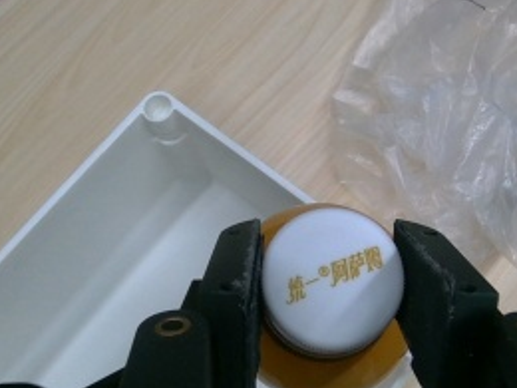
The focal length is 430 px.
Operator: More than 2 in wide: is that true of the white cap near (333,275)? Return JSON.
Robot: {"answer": false}
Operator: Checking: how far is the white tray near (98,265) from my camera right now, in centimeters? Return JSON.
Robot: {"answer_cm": 29.3}
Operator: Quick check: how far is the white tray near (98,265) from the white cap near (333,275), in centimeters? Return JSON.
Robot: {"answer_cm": 24.7}
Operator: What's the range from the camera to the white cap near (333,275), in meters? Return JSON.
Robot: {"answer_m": 0.090}
